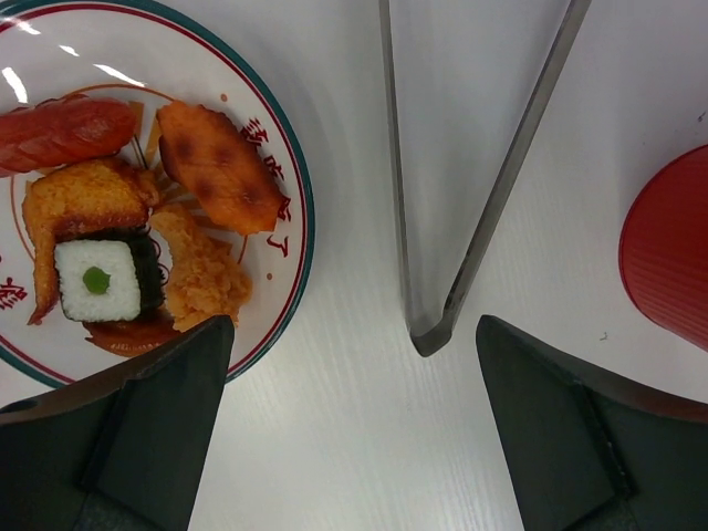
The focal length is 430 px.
In the image, to move the plate at (138, 52) to the food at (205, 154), is the direction down or up?
Answer: down
So in this frame, is the plate at (138, 52) off to the left or the right of the gripper?
Answer: left
From the camera's view, does the gripper sit left or right of the food?
Answer: right
Assess: does a 40 millimeters forward motion of the gripper take the fingertips past the food?
Answer: nope
